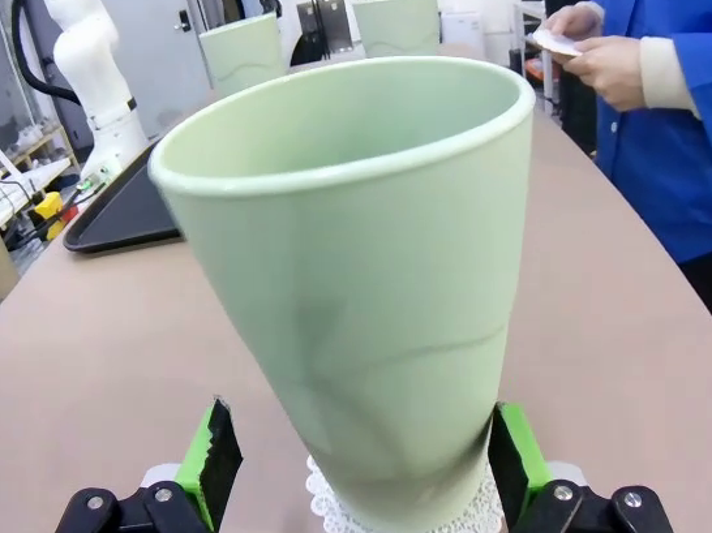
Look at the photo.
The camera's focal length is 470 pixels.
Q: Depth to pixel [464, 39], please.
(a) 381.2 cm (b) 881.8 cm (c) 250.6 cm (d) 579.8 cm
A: a
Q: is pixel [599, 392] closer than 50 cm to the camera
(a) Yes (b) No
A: a
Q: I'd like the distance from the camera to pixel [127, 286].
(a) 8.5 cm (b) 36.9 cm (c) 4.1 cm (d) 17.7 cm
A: b
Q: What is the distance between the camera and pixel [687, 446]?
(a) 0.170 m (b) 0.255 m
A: a
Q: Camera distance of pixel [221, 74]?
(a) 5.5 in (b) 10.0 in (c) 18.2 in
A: c
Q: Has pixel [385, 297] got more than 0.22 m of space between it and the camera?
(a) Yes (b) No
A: b
